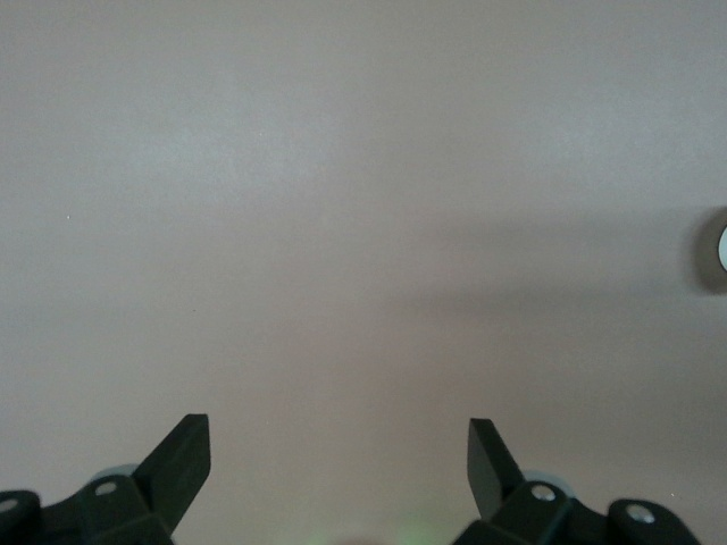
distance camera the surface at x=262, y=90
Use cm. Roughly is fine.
56 cm
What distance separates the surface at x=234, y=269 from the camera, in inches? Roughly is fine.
24 in
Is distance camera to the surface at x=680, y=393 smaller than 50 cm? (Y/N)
N
